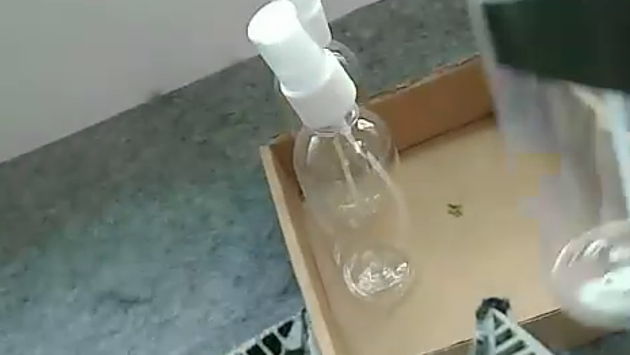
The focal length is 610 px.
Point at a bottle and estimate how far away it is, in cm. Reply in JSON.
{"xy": [344, 155], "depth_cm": 22.7}
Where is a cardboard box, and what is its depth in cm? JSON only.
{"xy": [453, 249], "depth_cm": 29.9}
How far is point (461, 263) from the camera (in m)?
0.293
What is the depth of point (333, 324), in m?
0.273
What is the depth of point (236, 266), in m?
0.332
